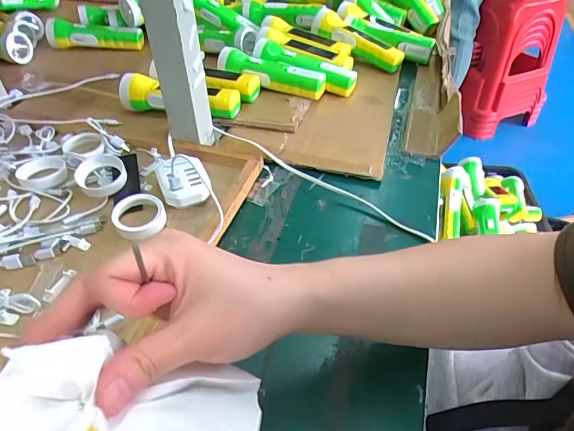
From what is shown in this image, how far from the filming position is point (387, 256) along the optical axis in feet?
0.986

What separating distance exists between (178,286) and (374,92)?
0.550 m

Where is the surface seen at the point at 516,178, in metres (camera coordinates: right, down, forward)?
(0.564, -0.090, 1.032)

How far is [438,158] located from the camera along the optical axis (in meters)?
0.552

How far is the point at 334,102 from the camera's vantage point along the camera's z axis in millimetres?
641

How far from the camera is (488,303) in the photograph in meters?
0.297

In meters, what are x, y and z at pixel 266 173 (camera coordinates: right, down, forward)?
(-0.025, -0.052, 0.522)

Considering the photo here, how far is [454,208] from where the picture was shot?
875 millimetres

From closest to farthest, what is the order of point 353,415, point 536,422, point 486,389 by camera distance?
point 353,415, point 536,422, point 486,389

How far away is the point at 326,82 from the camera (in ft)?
2.116

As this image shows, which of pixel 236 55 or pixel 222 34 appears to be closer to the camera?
pixel 236 55

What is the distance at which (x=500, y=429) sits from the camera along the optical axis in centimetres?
37.7

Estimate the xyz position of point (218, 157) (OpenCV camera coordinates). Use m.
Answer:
(-0.085, -0.072, 0.517)

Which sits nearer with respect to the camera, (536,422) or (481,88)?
(536,422)

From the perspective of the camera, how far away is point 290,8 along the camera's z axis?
828 millimetres

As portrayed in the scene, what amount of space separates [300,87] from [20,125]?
391 mm

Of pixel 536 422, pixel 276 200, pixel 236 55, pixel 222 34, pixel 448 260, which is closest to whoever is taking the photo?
pixel 448 260

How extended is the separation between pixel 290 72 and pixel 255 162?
8.07 inches

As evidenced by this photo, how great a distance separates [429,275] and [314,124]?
0.355 metres

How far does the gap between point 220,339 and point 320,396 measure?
0.549 feet

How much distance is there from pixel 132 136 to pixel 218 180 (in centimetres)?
14.1

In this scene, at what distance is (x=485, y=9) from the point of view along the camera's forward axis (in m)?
1.822

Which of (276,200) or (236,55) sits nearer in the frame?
(276,200)
